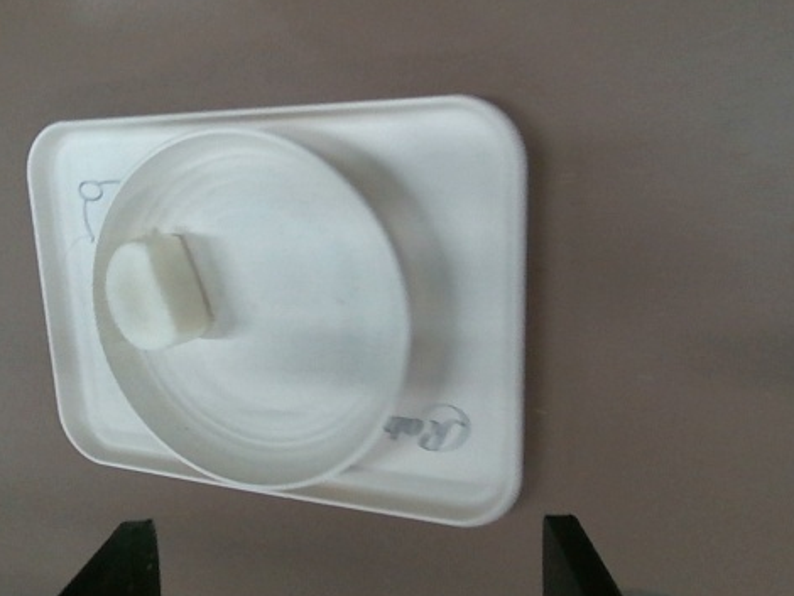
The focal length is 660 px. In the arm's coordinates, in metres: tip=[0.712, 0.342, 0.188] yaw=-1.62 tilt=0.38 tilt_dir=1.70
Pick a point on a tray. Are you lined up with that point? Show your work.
Tray: pixel (484, 306)
Going straight down, the gripper lands at: (501, 348)
Offset right in the image ≈ -0.009 m
Offset up in the image ≈ 0.022 m
Image right, in the arm's axes = (cos(yaw), sin(yaw)) = (cos(-1.62), sin(-1.62)) = (-0.049, -0.999)
Image up, in the arm's axes = (-sin(yaw), cos(yaw)) = (0.999, -0.049)
Move = offset right × image right + offset up × image up = -0.009 × (-0.049, -0.999) + 0.022 × (0.999, -0.049) = (0.022, 0.008) m
Target = tip + move = (0.712, 0.342) + (0.022, 0.008) = (0.734, 0.350) m
Distance to move = √(0.022² + 0.008²) = 0.023 m
Lined up (within 0.02 m)? 0.023 ≥ 0.02, so no
